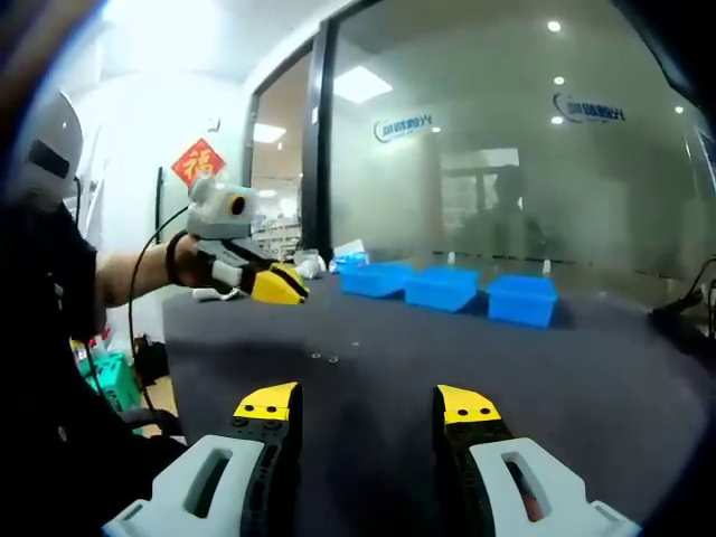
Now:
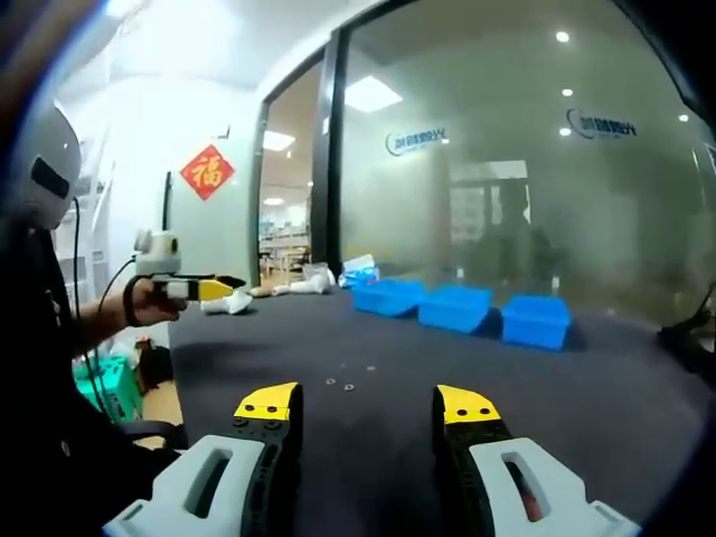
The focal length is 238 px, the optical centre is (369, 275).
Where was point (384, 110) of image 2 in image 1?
[373, 99]
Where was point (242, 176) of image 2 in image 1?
[233, 168]
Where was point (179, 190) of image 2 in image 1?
[171, 185]
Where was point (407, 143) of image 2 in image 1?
[395, 130]
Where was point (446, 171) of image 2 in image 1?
[437, 159]
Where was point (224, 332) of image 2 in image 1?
[216, 319]
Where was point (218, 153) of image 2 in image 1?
[209, 147]
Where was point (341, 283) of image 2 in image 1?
[332, 269]
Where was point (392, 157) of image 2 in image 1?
[380, 144]
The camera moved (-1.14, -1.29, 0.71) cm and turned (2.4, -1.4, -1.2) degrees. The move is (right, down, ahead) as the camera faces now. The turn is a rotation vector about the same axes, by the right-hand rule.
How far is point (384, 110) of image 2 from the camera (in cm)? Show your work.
Match in image 1: (373, 99)
Lens distortion: too large to triangulate
Depth ≈ 78.3 cm
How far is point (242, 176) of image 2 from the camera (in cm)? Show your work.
Match in image 1: (233, 168)
Lens distortion: too large to triangulate
Depth ≈ 153.5 cm
